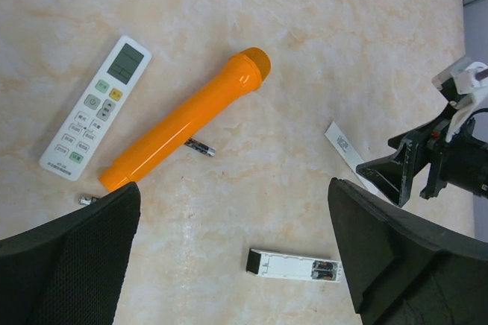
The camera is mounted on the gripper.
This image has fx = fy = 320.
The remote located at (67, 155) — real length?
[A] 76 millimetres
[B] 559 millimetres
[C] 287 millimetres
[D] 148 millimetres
[D]
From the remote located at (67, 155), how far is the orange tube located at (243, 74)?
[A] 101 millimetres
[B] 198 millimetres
[B]
